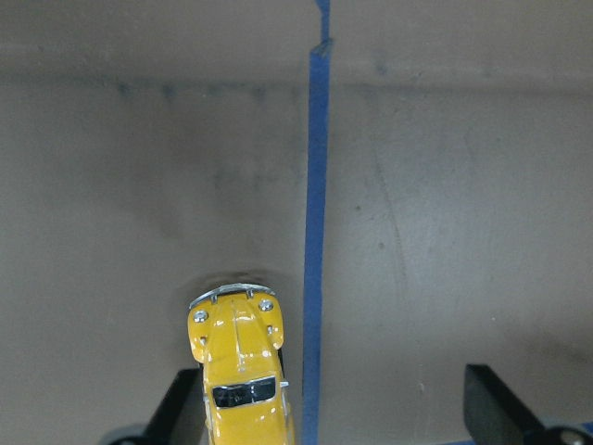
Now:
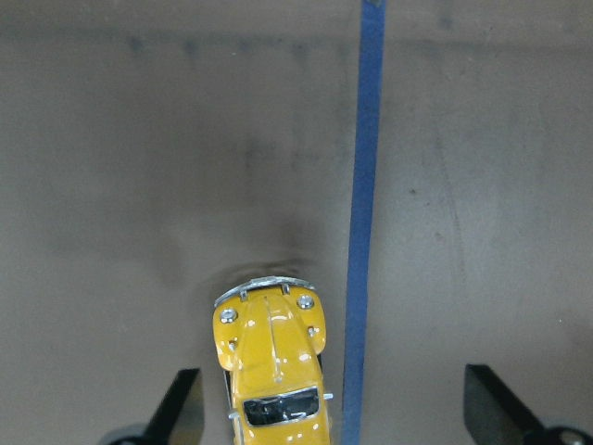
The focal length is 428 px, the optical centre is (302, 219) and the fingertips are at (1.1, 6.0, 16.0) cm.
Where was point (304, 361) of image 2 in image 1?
[264, 354]
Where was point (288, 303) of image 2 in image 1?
[251, 306]
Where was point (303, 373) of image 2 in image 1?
[263, 364]
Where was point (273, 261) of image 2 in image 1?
[240, 270]
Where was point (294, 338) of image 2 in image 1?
[255, 336]
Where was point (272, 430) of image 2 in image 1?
[236, 412]
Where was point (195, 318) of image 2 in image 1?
[173, 318]
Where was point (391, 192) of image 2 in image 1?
[339, 208]
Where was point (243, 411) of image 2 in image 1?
[212, 396]
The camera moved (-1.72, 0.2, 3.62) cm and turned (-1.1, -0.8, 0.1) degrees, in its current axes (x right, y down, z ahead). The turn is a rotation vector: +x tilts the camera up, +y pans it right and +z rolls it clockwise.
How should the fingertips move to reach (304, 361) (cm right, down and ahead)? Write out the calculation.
Match in image 1: (264, 354)
Lens distortion: small
With the camera's turn undone = (264, 354) rotated by (1.1, 0.8, -0.1) degrees = (270, 345)
Shift in x = 270 − 304 = -34 px
Pixels from centre = 270 − 302 = -32 px
Depth = (focal length × move right − pixels from centre × move ahead) / shift = (428 × (-1.72) − (-32) × 3.62) / (-34) = (-736.16 − (-115.84)) / (-34) = -620.32 / (-34) = 18.2 cm
Right of the camera = (x − centre x) × depth / focal length = (304 − 302) × 18.2 / 428 = 0.1 cm
Down from the camera = (y − centre y) × depth / focal length = (361 − 219) × 18.2 / 428 = 6.0 cm
From the fingertips = (right, down, depth) − fingertips = (0.1, 6.0, 18.2) − (1.1, 6.0, 16.0) = (-1.0, 0.0, 2.2) cm
Would closing now pinch that exact spot? no
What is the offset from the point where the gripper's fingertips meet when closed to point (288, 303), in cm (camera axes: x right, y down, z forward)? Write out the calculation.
Match in image 1: (251, 306)
Lens distortion: small
With the camera's turn undone = (251, 306) rotated by (1.1, 0.8, -0.1) degrees = (257, 297)
Shift in x = 257 − 288 = -31 px
Pixels from centre = 257 − 302 = -45 px
Depth = (focal length × move right − pixels from centre × move ahead) / shift = (428 × (-1.72) − (-45) × 3.62) / (-31) = (-736.16 − (-162.9)) / (-31) = -573.26 / (-31) = 18.5 cm
Right of the camera = (x − centre x) × depth / focal length = (288 − 302) × 18.5 / 428 = -0.6 cm
Down from the camera = (y − centre y) × depth / focal length = (303 − 219) × 18.5 / 428 = 3.6 cm
From the fingertips = (right, down, depth) − fingertips = (-0.6, 3.6, 18.5) − (1.1, 6.0, 16.0) = (-1.7, -2.4, 2.5) cm
Would closing now pinch that exact spot? no
